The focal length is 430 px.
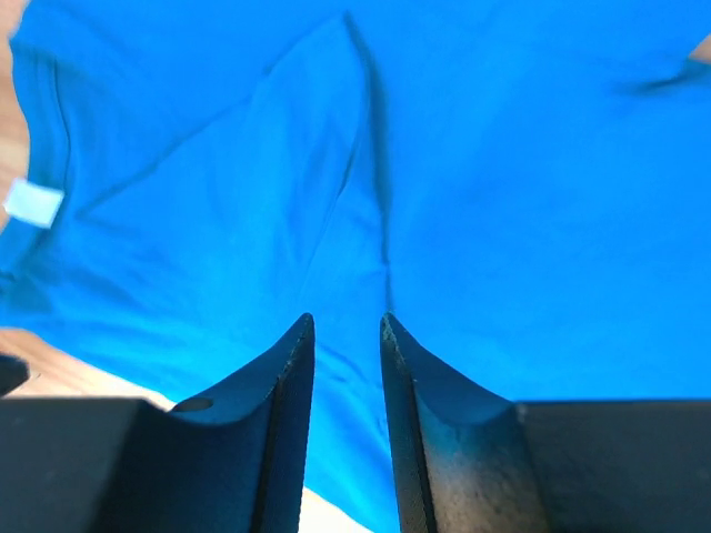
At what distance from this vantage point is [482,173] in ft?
0.617

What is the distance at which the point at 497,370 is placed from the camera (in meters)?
0.224

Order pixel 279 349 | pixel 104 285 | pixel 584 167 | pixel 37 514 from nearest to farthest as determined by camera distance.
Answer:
pixel 37 514, pixel 279 349, pixel 584 167, pixel 104 285

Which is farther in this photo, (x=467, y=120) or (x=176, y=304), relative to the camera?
(x=176, y=304)

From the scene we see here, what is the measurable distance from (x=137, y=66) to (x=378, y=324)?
0.570 ft

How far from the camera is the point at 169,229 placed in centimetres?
23.0

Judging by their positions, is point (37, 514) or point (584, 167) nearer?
point (37, 514)

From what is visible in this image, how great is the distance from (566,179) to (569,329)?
0.074 meters

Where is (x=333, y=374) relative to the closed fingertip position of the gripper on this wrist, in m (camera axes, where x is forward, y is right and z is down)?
(0.092, -0.008, 0.041)

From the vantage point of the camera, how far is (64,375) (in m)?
0.303

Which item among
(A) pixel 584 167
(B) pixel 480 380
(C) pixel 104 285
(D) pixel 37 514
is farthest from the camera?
(C) pixel 104 285

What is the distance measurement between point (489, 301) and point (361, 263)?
65 mm

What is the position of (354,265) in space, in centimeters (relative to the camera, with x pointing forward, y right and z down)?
(21.6, 0.2, 0.1)

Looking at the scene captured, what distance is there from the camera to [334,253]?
215 mm

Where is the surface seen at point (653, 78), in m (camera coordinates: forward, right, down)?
(0.160, 0.114, -0.070)

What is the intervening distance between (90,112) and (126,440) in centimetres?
23.8

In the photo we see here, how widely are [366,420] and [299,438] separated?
0.162m

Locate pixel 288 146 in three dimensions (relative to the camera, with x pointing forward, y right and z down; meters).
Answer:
(0.202, -0.029, -0.056)

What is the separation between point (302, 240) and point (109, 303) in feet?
0.444

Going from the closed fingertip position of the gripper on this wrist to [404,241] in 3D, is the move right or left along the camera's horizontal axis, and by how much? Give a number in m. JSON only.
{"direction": "right", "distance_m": 0.027}

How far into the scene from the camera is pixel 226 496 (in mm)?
55

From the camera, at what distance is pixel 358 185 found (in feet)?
0.666

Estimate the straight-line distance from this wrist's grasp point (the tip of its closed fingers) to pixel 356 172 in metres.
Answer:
0.082

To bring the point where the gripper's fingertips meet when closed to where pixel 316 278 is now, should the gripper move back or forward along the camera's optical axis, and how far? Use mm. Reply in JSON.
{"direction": "forward", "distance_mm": 72}

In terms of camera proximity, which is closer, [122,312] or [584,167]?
[584,167]

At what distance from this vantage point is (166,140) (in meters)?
0.215

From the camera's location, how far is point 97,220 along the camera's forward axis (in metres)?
0.240
